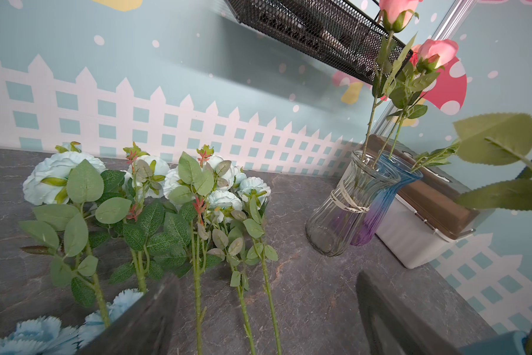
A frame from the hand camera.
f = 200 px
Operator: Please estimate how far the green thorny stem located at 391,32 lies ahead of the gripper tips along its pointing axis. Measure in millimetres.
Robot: 334 mm
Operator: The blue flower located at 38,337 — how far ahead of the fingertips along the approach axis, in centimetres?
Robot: 2.9 cm
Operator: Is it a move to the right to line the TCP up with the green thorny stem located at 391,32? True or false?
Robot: true
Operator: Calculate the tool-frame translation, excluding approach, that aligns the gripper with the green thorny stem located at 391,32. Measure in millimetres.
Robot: right: 210 mm, then up: 134 mm
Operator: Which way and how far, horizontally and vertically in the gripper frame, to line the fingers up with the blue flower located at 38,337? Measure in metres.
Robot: left: 0.194 m, then down: 0.105 m
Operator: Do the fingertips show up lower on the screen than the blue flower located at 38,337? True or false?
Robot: false
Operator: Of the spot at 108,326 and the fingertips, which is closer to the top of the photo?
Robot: the fingertips
